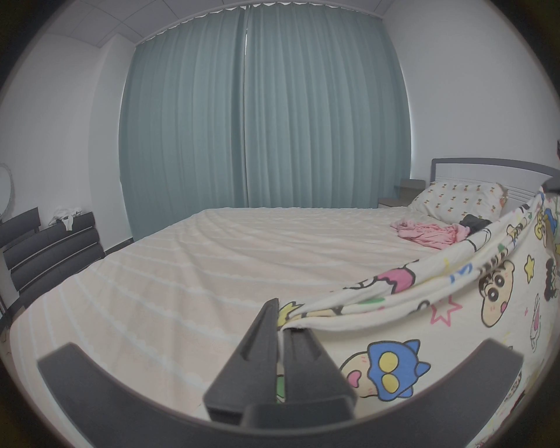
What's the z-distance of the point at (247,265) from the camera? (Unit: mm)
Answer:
About 383mm
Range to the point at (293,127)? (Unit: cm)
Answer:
About 117.2cm
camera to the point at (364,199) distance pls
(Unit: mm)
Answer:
About 1342mm
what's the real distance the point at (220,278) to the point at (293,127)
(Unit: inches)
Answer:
About 51.5in
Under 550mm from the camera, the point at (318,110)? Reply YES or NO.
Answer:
NO
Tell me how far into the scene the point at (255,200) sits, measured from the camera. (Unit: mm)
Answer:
About 1358mm
